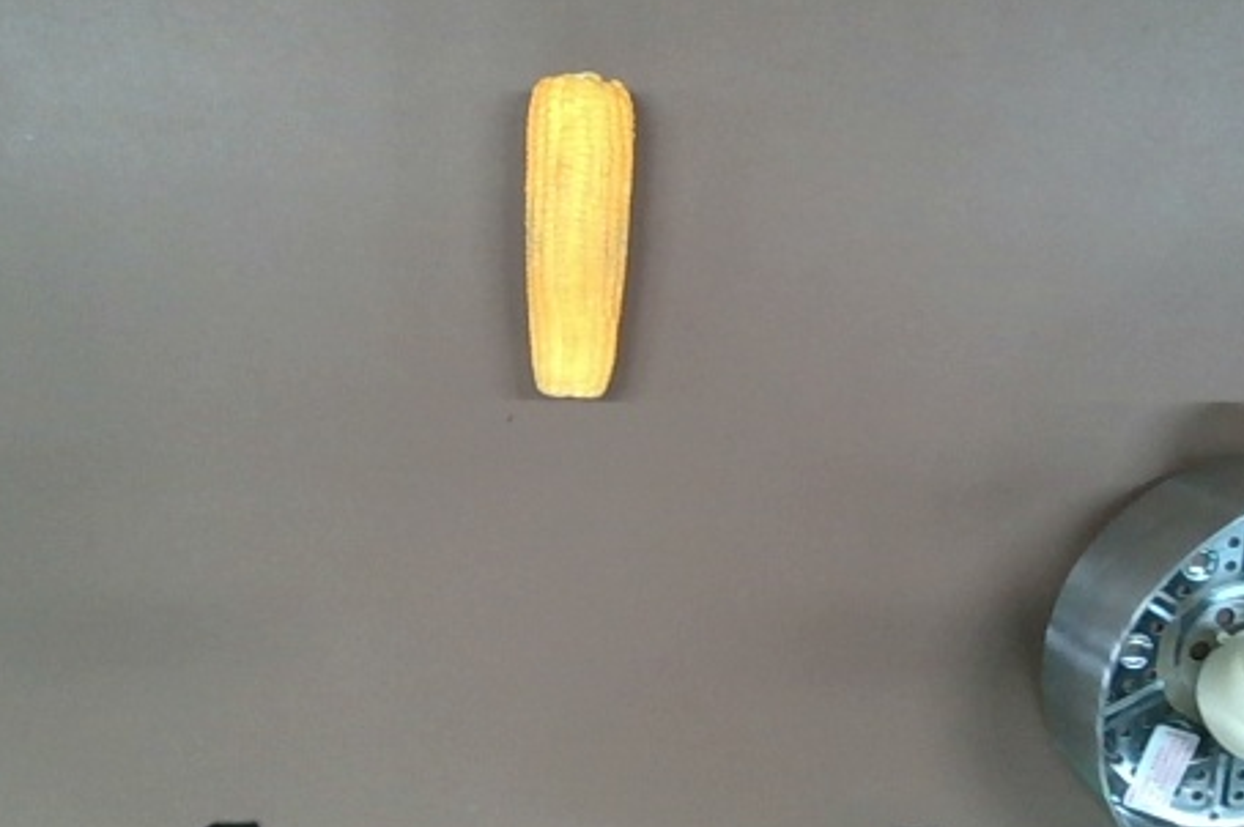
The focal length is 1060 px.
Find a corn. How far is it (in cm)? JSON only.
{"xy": [579, 110], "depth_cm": 48.7}
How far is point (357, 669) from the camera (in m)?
0.596
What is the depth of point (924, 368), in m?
0.564
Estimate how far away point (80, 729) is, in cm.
60.1
